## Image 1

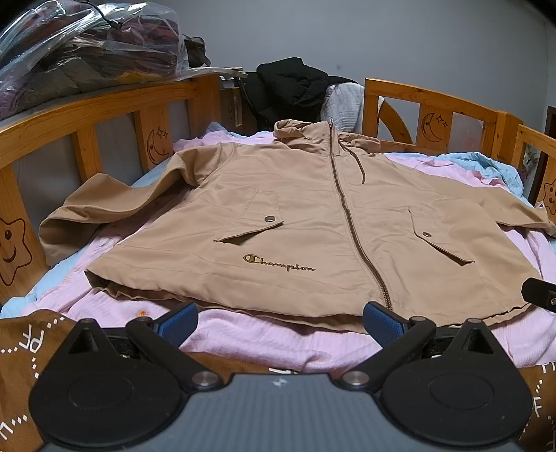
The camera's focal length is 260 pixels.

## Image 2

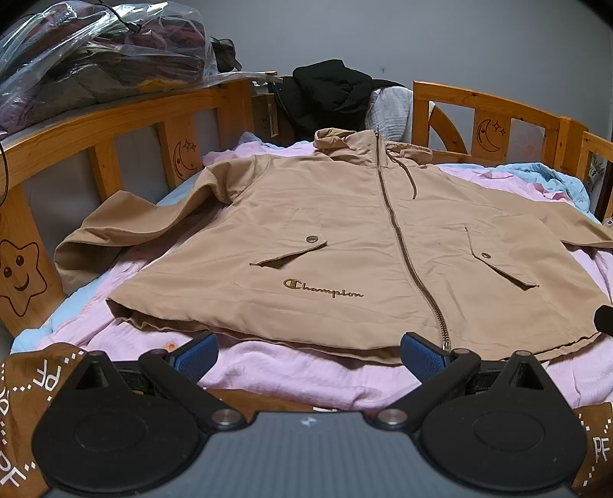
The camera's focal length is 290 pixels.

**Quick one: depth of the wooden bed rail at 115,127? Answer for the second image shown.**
36.5 centimetres

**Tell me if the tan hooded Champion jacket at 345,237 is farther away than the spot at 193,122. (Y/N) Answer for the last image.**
N

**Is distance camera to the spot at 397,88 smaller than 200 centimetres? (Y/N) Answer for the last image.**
Y

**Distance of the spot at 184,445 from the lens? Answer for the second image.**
4.5 centimetres

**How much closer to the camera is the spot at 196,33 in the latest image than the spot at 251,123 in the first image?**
75.4 centimetres

